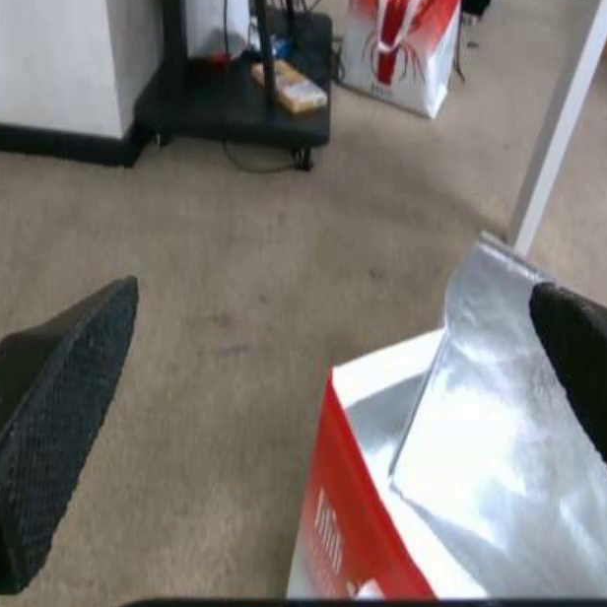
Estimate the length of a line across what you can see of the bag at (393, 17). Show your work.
Actual size ≈ 27.8 cm
Edges: (349, 9), (457, 30)
Size in pixels = √((457 - 349)² + (30 - 9)²) = 110 px
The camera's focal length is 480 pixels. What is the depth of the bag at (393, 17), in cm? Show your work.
Depth = focal length · actual size / size in pixels = 480 · 27.8 / 110 = 121.3 cm
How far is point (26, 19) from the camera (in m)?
0.852
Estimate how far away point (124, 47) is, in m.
0.923
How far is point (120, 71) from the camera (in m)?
0.918
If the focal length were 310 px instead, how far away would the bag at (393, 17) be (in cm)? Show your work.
Depth = focal length · actual size / size in pixels = 310 · 27.8 / 110 = 78.3 cm
